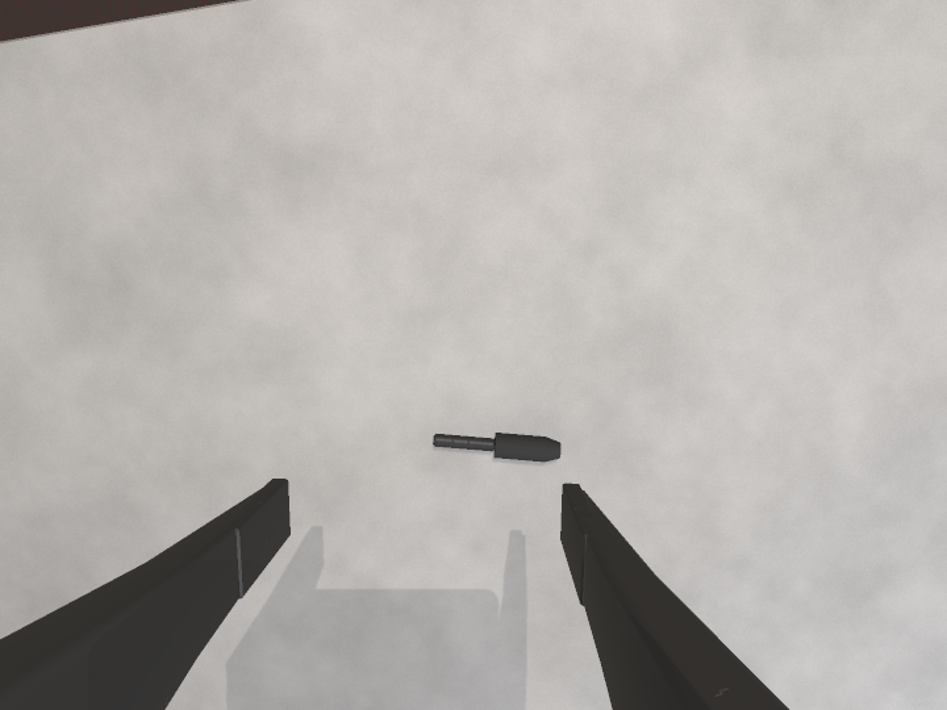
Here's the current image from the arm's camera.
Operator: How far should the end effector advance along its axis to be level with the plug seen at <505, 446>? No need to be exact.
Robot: Roughly 9 cm
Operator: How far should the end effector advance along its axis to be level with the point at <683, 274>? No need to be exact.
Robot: Roughly 11 cm
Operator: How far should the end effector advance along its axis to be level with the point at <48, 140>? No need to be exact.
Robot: Roughly 10 cm
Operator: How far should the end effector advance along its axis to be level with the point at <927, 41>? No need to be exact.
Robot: Roughly 11 cm
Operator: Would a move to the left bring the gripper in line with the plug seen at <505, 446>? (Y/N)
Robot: N
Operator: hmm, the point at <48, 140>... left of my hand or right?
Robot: Left
